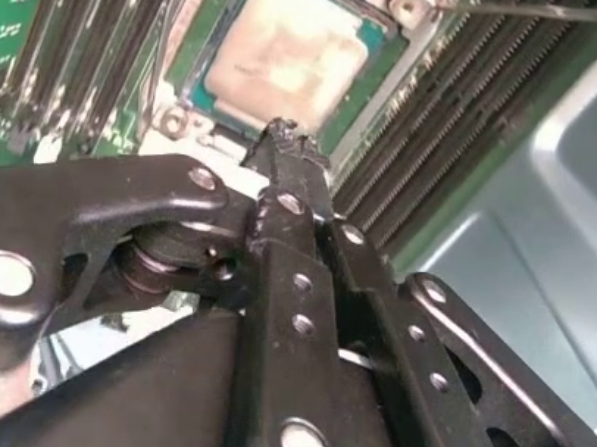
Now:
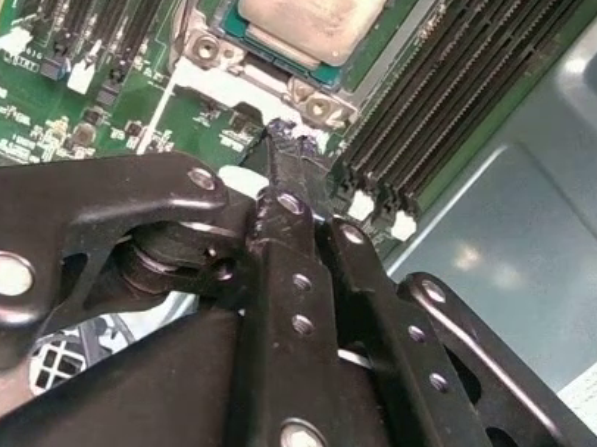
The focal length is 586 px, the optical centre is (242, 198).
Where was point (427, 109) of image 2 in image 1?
[400, 177]
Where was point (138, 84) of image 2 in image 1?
[109, 152]
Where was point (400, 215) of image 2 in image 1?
hidden
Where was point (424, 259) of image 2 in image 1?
hidden
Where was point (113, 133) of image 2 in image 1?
hidden
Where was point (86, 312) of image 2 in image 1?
on the gripper
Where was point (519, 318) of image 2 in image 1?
hidden
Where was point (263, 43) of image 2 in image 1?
[232, 116]
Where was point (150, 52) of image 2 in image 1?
[119, 121]
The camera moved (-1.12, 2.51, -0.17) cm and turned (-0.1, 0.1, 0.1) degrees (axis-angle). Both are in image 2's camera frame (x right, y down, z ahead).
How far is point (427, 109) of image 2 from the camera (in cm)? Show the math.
In image 1: (400, 177)
Lens distortion: small
With the camera's turn undone = (400, 177) rotated by (0.1, -0.1, -0.1) degrees = (399, 176)
Disparity in y = 176 - 109 = 67 px
Pixels from centre = 176 - 198 = -22 px
Depth = (focal length * move down - pixels from centre * move ahead) / disparity = (586 * 2.51 - (-22) * (-0.17)) / 67 = (1470.86 - 3.74) / 67 = 1467.12 / 67 = 21.9 cm
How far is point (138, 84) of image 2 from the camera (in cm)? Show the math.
In image 1: (109, 152)
Lens distortion: small
With the camera's turn undone = (109, 152) rotated by (0.1, -0.1, -0.1) degrees = (108, 151)
Disparity in y = 151 - 84 = 67 px
Pixels from centre = 151 - 198 = -47 px
Depth = (focal length * move down - pixels from centre * move ahead) / disparity = (586 * 2.51 - (-47) * (-0.17)) / 67 = (1470.86 - 7.99) / 67 = 1462.87 / 67 = 21.8 cm
